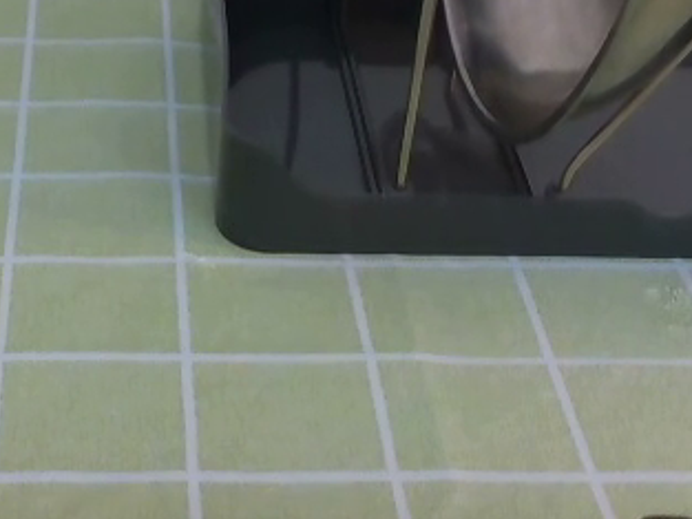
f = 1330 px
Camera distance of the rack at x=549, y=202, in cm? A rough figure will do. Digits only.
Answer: 39
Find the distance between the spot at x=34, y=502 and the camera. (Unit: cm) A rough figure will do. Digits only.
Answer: 31
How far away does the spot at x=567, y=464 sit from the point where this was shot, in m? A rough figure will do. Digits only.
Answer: 0.34
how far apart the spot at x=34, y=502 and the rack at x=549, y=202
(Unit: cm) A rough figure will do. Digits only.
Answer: 17
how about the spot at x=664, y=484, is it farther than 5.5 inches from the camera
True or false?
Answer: true
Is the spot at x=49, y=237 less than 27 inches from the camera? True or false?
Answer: true
